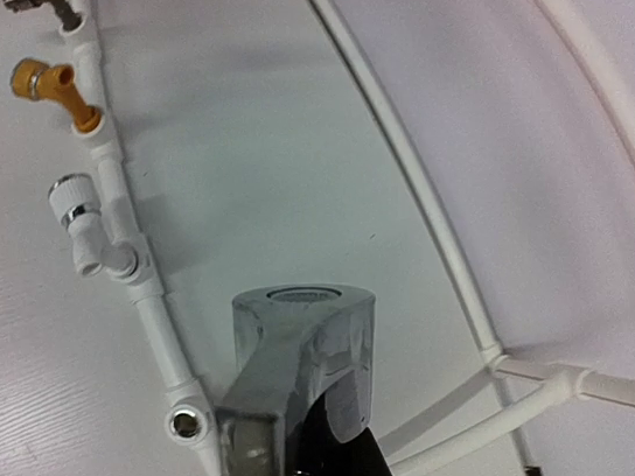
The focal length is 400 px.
Prompt: Tell me the distance from the viewpoint to the silver-grey faucet at column 293, row 356.
[A] 3.3 centimeters
[B] 6.1 centimeters
[C] 1.0 centimeters
[D] 1.8 centimeters
Response: [B] 6.1 centimeters

Prompt: what depth is the surface at column 287, row 34 at
[A] 26.2 centimeters
[B] 12.0 centimeters
[C] 57.2 centimeters
Response: [C] 57.2 centimeters

Prompt: checking depth order, the surface at column 16, row 180 or the surface at column 182, row 119 nearer the camera?
[A] the surface at column 16, row 180
[B] the surface at column 182, row 119
Response: [A] the surface at column 16, row 180

Prompt: What distance separates the surface at column 139, row 383 from the camera?
[A] 307.5 centimeters
[B] 147.6 centimeters
[C] 34.0 centimeters
[D] 70.8 centimeters
Response: [C] 34.0 centimeters

